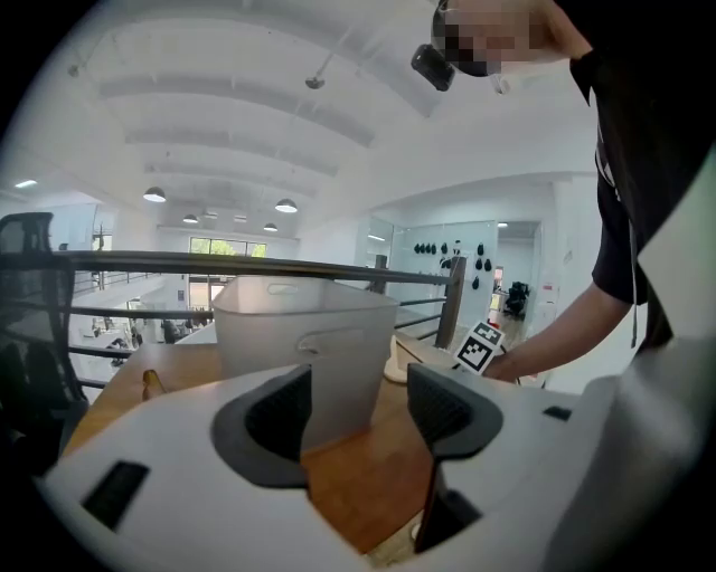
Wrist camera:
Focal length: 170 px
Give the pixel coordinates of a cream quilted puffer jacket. I can't see the cream quilted puffer jacket here.
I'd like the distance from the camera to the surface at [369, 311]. Approximately 19.6 cm.
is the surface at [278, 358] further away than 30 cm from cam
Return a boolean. False
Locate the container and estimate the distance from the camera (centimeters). [301, 334], 14.8 cm
